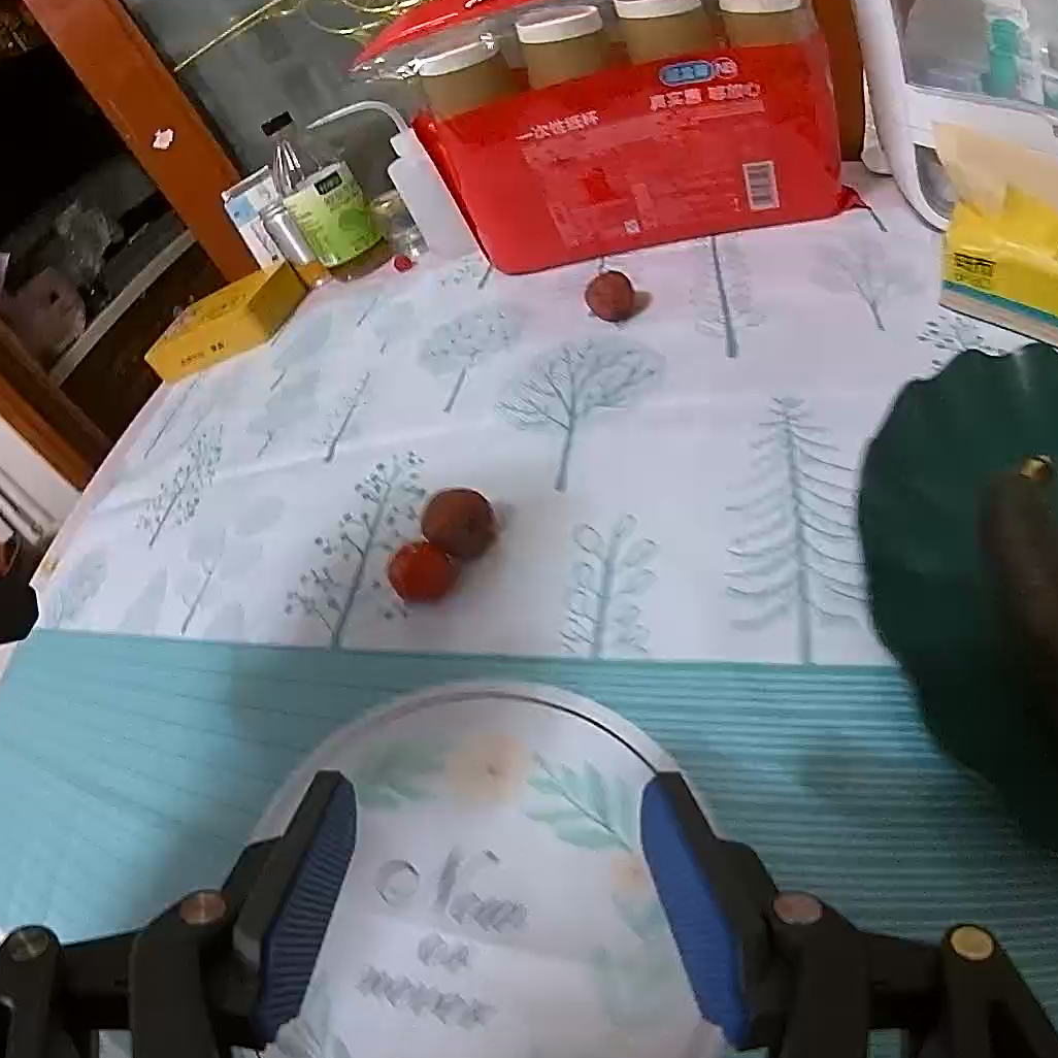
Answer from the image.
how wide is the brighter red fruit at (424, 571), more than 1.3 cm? yes
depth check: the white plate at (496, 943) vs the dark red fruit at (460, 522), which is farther The more distant is the dark red fruit.
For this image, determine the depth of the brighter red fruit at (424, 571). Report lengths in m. 0.272 m.
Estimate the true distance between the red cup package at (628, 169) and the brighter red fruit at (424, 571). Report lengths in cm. approx 31.1 cm
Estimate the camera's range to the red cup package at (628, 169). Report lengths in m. I'd say 0.336 m.
